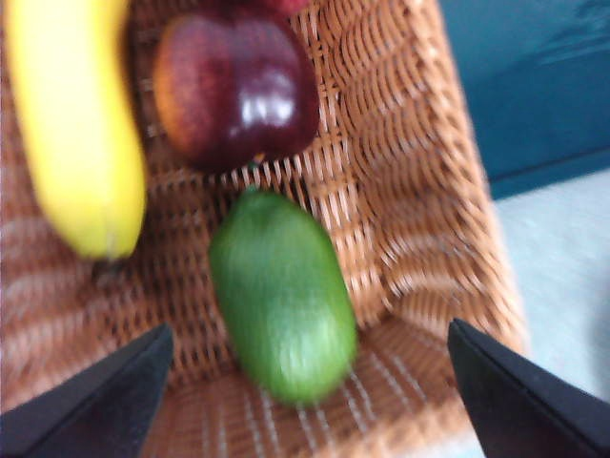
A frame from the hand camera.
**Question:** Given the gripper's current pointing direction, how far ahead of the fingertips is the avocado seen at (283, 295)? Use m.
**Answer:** 0.032 m

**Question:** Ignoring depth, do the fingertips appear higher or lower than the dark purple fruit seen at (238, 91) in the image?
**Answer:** lower

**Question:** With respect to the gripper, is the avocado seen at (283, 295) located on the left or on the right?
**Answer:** left

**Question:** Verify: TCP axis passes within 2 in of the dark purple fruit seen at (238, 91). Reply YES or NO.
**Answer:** NO

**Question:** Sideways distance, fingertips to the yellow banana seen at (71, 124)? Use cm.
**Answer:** left by 9.1 cm

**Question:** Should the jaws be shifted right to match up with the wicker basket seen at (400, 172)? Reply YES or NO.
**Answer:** YES

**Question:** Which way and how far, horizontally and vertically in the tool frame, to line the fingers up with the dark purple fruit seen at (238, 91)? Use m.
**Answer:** left by 0.027 m; up by 0.063 m

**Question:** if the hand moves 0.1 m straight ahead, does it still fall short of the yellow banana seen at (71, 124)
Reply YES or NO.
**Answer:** NO

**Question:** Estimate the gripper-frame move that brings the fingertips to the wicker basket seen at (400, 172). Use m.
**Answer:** right by 0.038 m; up by 0.028 m; forward by 0.083 m

